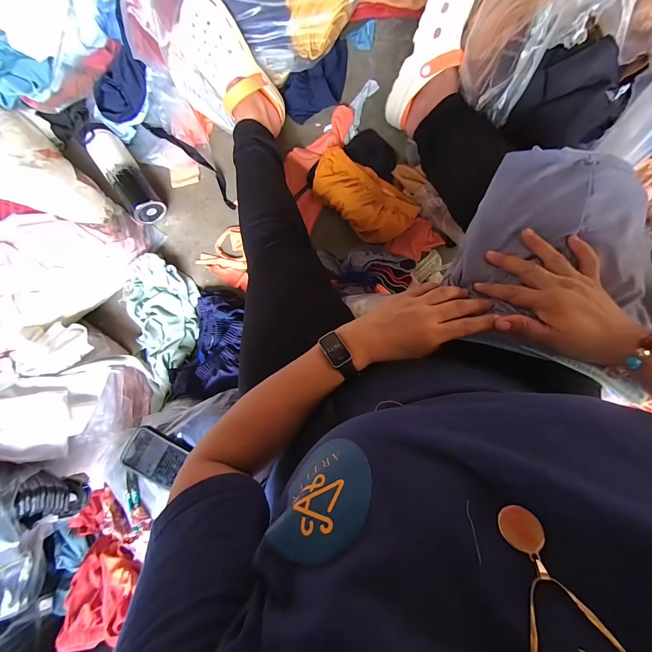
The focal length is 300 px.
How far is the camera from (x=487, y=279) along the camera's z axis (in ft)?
1.229

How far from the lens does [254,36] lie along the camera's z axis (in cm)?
62.8

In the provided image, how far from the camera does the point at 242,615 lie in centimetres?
15.5

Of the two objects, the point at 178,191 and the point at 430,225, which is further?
the point at 178,191

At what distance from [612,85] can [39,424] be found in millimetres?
1174

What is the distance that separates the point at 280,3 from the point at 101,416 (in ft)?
3.069

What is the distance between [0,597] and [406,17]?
1.434 meters

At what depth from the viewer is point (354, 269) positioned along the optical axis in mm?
617

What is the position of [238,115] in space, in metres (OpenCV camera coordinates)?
(-0.181, -0.437, 0.619)

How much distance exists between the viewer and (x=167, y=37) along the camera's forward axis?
24.17 inches

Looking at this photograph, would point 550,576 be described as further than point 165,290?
No

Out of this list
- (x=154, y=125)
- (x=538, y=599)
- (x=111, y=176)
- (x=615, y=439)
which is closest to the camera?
(x=538, y=599)

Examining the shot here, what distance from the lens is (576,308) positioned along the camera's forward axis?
30.8 centimetres

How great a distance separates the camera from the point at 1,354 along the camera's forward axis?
1.997 ft

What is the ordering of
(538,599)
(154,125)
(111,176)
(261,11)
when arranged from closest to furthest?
(538,599) → (261,11) → (111,176) → (154,125)

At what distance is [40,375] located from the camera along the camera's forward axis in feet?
2.004

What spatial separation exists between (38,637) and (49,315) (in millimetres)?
691

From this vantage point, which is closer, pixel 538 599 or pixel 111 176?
pixel 538 599

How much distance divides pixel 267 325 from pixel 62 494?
49.3 cm

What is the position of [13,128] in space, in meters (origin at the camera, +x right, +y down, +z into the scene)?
(-0.723, -0.456, 0.689)

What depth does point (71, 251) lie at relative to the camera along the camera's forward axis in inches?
25.63

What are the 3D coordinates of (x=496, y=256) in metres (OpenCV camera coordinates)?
(0.209, -0.085, 0.365)

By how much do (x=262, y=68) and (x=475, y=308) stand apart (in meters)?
0.708
